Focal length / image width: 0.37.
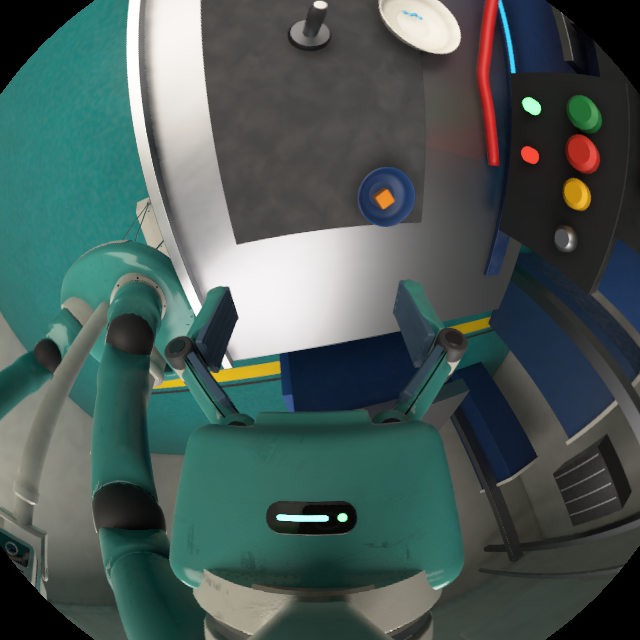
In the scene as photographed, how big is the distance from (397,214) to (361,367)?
0.758 meters

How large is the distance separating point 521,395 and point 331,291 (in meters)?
3.916

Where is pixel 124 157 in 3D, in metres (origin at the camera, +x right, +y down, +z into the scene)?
(-1.108, -0.921, 0.774)

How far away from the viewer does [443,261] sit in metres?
0.505

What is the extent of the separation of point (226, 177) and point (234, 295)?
24.2cm

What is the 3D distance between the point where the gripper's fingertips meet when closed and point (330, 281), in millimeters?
366

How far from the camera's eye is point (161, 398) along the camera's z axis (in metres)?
2.138

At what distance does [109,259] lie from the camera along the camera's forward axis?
40.0cm

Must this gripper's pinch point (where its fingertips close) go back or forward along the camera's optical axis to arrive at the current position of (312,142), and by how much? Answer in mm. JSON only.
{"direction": "forward", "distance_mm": 171}

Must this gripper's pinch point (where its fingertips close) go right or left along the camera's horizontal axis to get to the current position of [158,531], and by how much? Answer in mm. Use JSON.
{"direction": "left", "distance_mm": 158}

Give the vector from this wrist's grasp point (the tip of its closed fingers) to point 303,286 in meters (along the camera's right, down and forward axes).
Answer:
(-0.031, -0.058, 0.356)

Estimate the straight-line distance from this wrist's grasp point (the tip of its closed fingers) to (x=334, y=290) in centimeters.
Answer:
38.0

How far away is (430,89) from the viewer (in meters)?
0.248

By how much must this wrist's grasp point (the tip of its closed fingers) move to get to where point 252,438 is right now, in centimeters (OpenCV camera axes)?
(-1.3, 4.2, -8.4)

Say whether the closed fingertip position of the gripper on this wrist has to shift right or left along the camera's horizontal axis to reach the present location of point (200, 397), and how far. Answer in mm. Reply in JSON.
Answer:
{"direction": "left", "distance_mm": 44}

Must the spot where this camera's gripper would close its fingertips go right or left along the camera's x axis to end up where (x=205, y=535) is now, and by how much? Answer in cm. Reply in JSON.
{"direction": "left", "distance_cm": 2.2}

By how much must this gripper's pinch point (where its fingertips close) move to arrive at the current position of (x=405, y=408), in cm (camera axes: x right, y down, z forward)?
(3.4, 4.5, -5.9)

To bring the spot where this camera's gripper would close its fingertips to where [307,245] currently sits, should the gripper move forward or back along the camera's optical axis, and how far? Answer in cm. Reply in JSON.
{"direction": "forward", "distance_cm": 29.8}

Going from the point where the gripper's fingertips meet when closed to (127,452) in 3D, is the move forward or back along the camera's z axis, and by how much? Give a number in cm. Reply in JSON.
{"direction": "forward", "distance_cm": 4.4}

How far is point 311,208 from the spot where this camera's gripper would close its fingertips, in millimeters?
308
